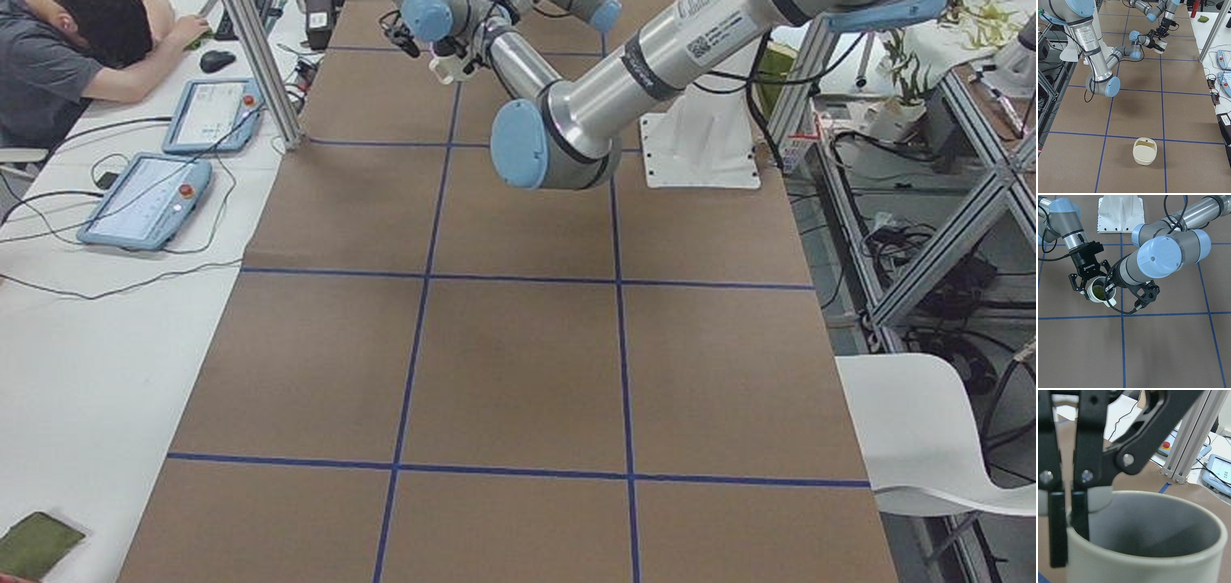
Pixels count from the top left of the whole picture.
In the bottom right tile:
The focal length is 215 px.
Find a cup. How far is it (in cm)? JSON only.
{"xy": [1157, 564], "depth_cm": 8.7}
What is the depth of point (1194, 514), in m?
0.143
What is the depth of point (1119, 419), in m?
1.044
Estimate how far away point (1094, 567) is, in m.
0.094
